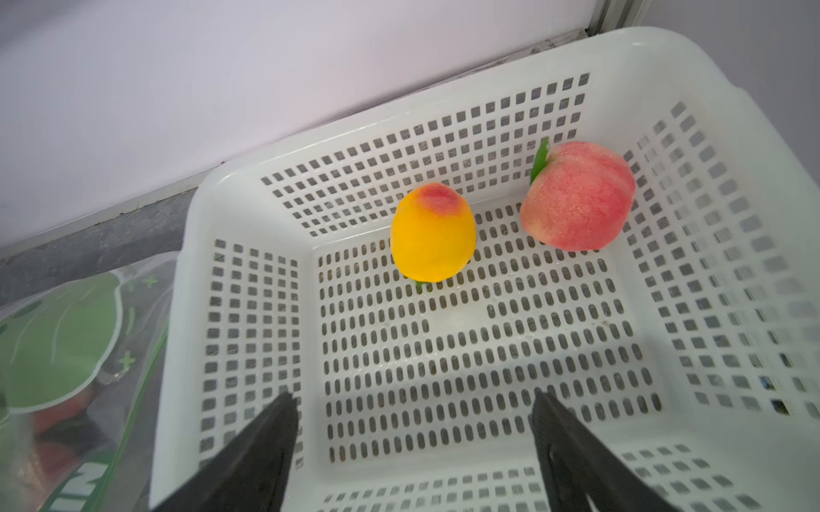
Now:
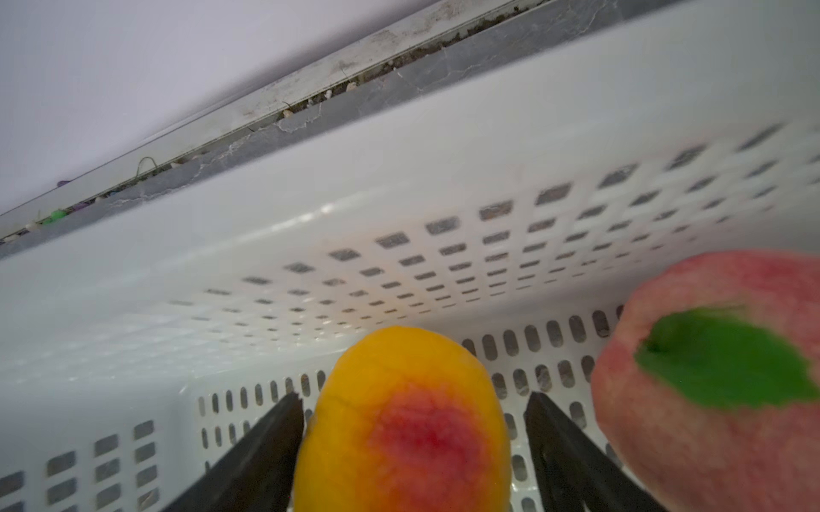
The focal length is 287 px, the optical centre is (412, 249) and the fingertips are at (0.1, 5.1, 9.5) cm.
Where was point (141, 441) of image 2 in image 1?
[292, 268]
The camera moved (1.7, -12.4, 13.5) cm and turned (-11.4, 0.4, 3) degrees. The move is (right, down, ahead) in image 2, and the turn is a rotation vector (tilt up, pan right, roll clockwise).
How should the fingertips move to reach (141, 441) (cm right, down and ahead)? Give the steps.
In image 1: (292, 268)
Lens distortion: small
Without the rotation = (292, 268) rotated by (11.4, -0.4, -3) degrees = (289, 217)
Parallax in y = 217 - 441 = -224 px
Pixels from centre = 217 - 249 = -32 px
Depth = (focal length * move down - pixels from centre * move ahead) / parallax = (287 * (-12.4) - (-32) * 13.5) / (-224) = (-3558.8 - (-432)) / (-224) = -3126.8 / (-224) = 14.0 cm
Right of the camera: about -13.2 cm
Down from the camera: about 8.8 cm
From the fingertips = (right, down, depth) - fingertips = (-13.2, 8.8, 14.0) - (0.1, 5.1, 9.5) = (-13.3, 3.7, 4.5) cm
Between the fingers? no
